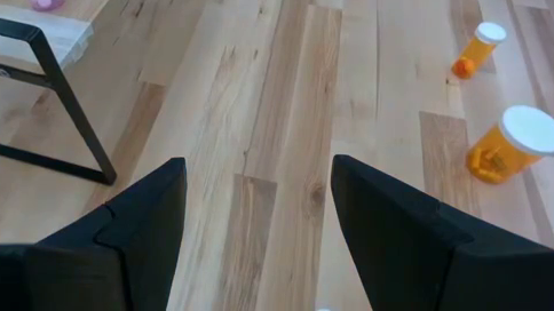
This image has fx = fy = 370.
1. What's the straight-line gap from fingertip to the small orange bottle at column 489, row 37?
I'd put it at 372 millimeters.
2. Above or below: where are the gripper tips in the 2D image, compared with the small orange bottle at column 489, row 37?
The gripper tips appear below the small orange bottle at column 489, row 37 in the 2D image.
